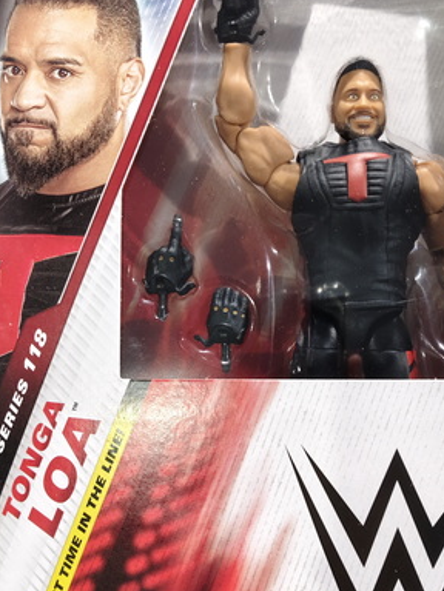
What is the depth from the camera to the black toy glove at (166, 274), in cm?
19.5
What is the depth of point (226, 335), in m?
0.189
